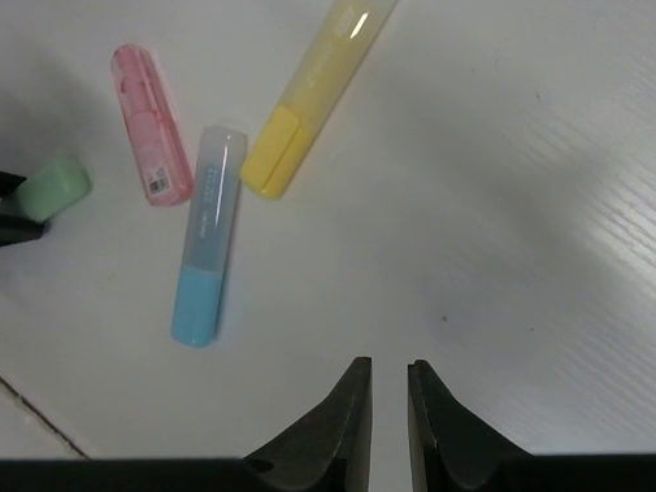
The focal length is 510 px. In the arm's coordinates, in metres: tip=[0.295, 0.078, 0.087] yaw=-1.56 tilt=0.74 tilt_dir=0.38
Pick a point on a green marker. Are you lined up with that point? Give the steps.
Green marker: at (53, 187)
Where the gripper would land if lowered straight down: (457, 306)
Gap right in the image ≈ -0.235 m
Gap up in the image ≈ 0.060 m
Image right, in the arm's axes = (cos(yaw), sin(yaw)) = (cos(-1.56), sin(-1.56)) = (0.011, -1.000)
Image up, in the arm's axes = (-sin(yaw), cos(yaw)) = (1.000, 0.011)
Move = gap right * image right + gap up * image up = -0.235 * (0.011, -1.000) + 0.060 * (1.000, 0.011) = (0.057, 0.236) m
Target = tip + move = (0.295, 0.078) + (0.057, 0.236) = (0.352, 0.314) m
Distance to move = sqrt(0.057^2 + 0.236^2) = 0.243 m
Lined up (within 0.02 m)? 0.243 >= 0.02, so no
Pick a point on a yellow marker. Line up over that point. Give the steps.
Yellow marker: at (316, 90)
Where the gripper would land if lowered straight down: (457, 306)
Gap right in the image ≈ -0.065 m
Gap up in the image ≈ 0.100 m
Image right, in the arm's axes = (cos(yaw), sin(yaw)) = (cos(-1.56), sin(-1.56)) = (0.011, -1.000)
Image up, in the arm's axes = (-sin(yaw), cos(yaw)) = (1.000, 0.011)
Move = gap right * image right + gap up * image up = -0.065 * (0.011, -1.000) + 0.100 * (1.000, 0.011) = (0.099, 0.066) m
Target = tip + move = (0.295, 0.078) + (0.099, 0.066) = (0.394, 0.144) m
Distance to move = sqrt(0.099^2 + 0.066^2) = 0.119 m
Lined up to begin with (within 0.02 m)? 0.119 >= 0.02, so no
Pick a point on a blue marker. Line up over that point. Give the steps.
Blue marker: at (205, 239)
Where the gripper would land if lowered straight down: (457, 306)
Gap right in the image ≈ -0.131 m
Gap up in the image ≈ 0.030 m
Image right, in the arm's axes = (cos(yaw), sin(yaw)) = (cos(-1.56), sin(-1.56)) = (0.011, -1.000)
Image up, in the arm's axes = (-sin(yaw), cos(yaw)) = (1.000, 0.011)
Move = gap right * image right + gap up * image up = -0.131 * (0.011, -1.000) + 0.030 * (1.000, 0.011) = (0.029, 0.131) m
Target = tip + move = (0.295, 0.078) + (0.029, 0.131) = (0.324, 0.209) m
Distance to move = sqrt(0.029^2 + 0.131^2) = 0.134 m
Lined up to begin with (within 0.02 m)? 0.134 >= 0.02, so no
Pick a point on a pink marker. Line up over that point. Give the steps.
Pink marker: at (151, 125)
Where the gripper would land if lowered straight down: (457, 306)
Gap right in the image ≈ -0.162 m
Gap up in the image ≈ 0.090 m
Image right, in the arm's axes = (cos(yaw), sin(yaw)) = (cos(-1.56), sin(-1.56)) = (0.011, -1.000)
Image up, in the arm's axes = (-sin(yaw), cos(yaw)) = (1.000, 0.011)
Move = gap right * image right + gap up * image up = -0.162 * (0.011, -1.000) + 0.090 * (1.000, 0.011) = (0.088, 0.163) m
Target = tip + move = (0.295, 0.078) + (0.088, 0.163) = (0.383, 0.241) m
Distance to move = sqrt(0.088^2 + 0.163^2) = 0.185 m
Lined up to begin with (within 0.02 m)? 0.185 >= 0.02, so no
